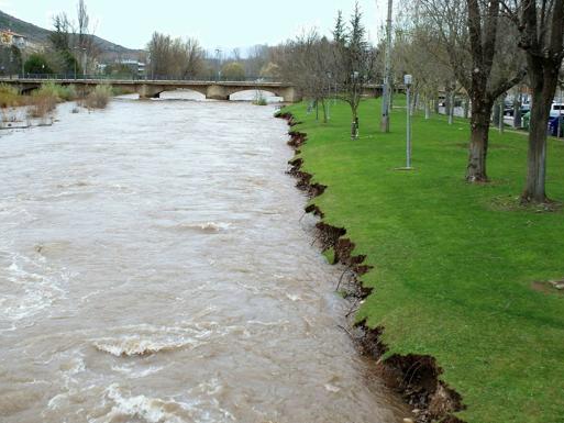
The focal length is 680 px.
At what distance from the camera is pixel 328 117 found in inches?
2160

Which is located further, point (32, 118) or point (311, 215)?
point (32, 118)

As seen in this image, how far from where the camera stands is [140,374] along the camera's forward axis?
991cm

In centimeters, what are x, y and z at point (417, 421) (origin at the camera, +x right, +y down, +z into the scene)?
(169, 263, 851)

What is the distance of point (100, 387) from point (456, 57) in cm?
1518

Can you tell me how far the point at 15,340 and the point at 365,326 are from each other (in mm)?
5769

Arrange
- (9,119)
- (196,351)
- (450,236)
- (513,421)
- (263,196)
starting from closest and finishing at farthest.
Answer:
(513,421) → (196,351) → (450,236) → (263,196) → (9,119)

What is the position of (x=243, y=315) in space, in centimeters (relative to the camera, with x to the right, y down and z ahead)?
(-69, 188, 1227)

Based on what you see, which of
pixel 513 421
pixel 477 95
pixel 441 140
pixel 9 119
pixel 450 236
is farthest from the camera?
pixel 9 119

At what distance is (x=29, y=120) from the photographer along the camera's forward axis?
5752cm

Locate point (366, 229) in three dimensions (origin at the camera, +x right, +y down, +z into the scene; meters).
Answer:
(2.08, 0.43, 16.71)

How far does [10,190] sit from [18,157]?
1056 centimetres

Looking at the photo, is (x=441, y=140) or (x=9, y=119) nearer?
(x=441, y=140)

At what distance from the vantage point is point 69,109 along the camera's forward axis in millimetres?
76861

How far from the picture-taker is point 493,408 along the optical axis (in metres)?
7.85

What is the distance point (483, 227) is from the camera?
50.9ft

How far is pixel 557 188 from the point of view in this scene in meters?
20.2

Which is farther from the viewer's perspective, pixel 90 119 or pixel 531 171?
pixel 90 119

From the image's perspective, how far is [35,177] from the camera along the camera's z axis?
2799cm

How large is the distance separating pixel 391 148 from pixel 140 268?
1917 centimetres

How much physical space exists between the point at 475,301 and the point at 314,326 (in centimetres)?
272

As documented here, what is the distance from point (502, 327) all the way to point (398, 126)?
35.9 metres

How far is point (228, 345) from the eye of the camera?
1098 cm
